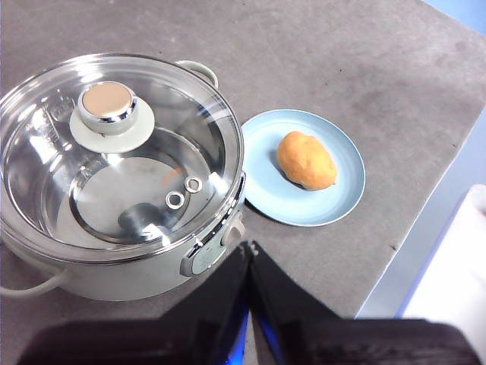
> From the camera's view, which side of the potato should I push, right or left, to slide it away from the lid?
Left
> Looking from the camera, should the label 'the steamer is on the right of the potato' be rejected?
Yes
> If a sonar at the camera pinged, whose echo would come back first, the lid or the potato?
The lid
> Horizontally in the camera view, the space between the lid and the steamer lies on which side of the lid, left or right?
Right
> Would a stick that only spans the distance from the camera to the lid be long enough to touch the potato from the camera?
No
